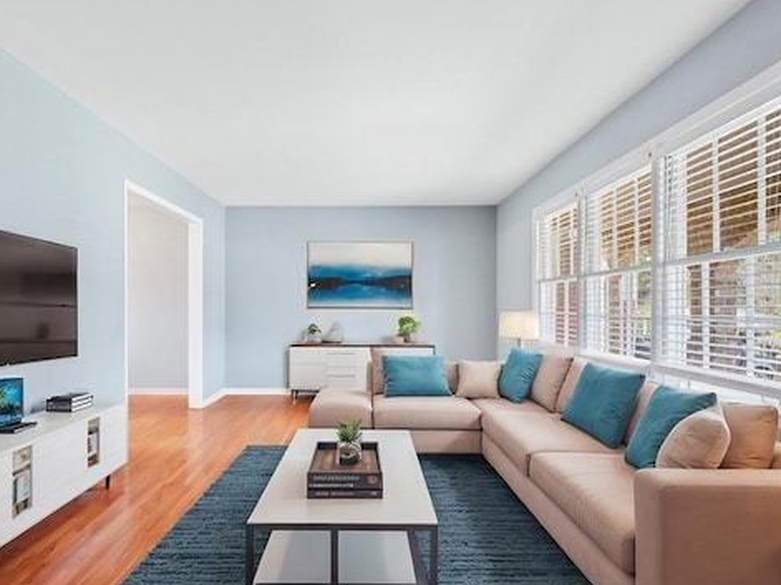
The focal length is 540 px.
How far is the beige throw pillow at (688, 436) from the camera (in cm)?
207.8
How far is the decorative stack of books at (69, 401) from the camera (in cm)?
326.4
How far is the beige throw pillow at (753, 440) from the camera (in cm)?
211.5
